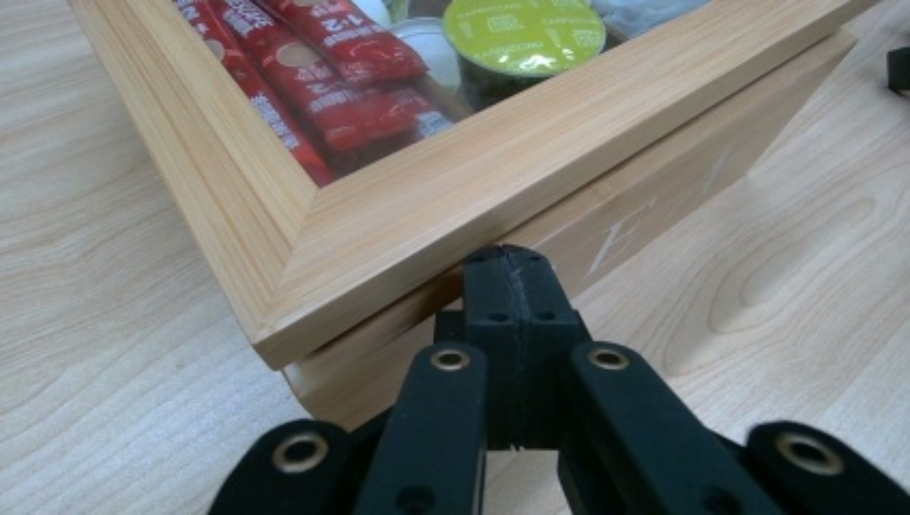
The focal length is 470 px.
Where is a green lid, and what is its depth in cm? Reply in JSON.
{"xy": [529, 37], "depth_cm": 14.8}
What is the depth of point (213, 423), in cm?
16.1
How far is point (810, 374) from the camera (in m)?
0.181
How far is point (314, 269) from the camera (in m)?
0.080
